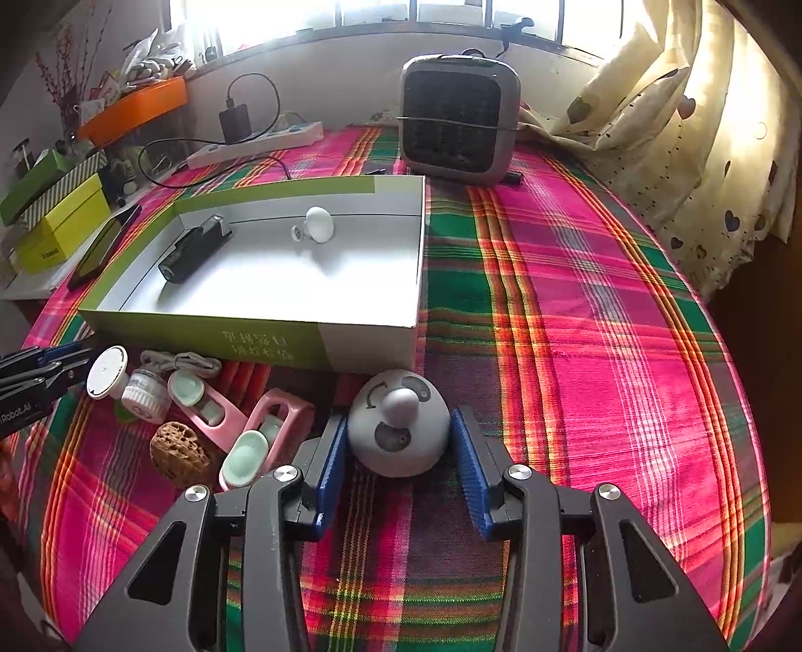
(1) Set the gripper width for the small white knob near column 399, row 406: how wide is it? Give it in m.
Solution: Approximately 0.012 metres.
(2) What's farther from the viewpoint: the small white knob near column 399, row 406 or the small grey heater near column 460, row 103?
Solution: The small grey heater.
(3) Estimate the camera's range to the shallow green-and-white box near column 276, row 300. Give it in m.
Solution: Approximately 0.174 metres.
